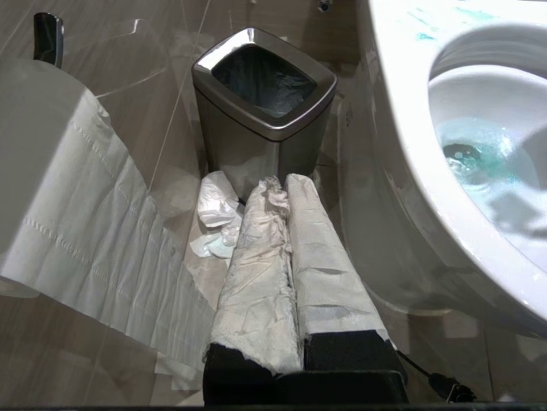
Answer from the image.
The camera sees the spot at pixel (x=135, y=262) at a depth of 26.5 cm.
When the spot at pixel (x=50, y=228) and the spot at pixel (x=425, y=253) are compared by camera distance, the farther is the spot at pixel (x=425, y=253).
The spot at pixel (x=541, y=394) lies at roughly 69.2 cm from the camera.
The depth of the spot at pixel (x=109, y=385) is 45.6 cm.
